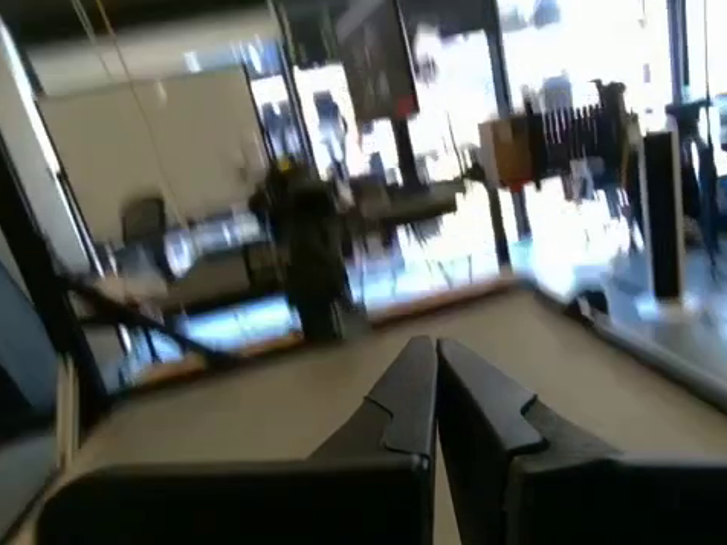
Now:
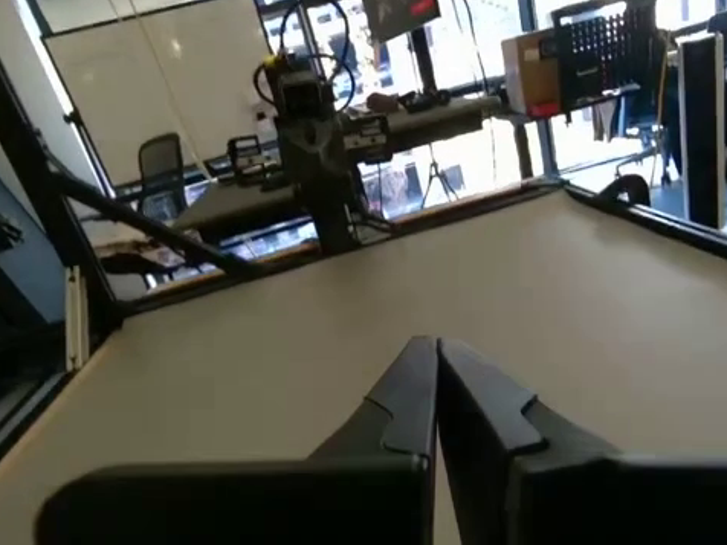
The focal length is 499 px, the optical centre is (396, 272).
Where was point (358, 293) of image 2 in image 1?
[342, 395]
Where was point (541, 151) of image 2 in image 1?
[514, 214]
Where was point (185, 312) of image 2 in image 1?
[174, 404]
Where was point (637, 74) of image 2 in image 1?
[602, 150]
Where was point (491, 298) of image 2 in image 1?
hidden
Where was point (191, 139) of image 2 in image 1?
[174, 197]
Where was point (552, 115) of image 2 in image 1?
[524, 183]
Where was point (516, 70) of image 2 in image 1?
[491, 151]
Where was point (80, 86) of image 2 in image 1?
[66, 143]
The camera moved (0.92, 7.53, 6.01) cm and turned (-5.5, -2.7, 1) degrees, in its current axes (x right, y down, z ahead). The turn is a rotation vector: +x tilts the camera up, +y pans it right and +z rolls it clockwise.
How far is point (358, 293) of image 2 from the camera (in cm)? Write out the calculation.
Match in image 1: (342, 395)
Lens distortion: small
Corrected for the turn = (342, 395) rotated by (5.5, 2.7, -1) degrees = (368, 346)
Shift in y = 346 − 293 = 53 px
Pixels from centre = 346 − 272 = 74 px
Depth = (focal length × move down − pixels from centre × move ahead) ÷ shift = (499 × 7.53 − 74 × 6.01) ÷ 53 = (3757.47 − 444.74) ÷ 53 = 3312.73 ÷ 53 = 62.5 cm
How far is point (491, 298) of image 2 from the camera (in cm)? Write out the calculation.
Match in image 1: hidden, so can't triangulate
Estimated depth ≈ 53.1 cm
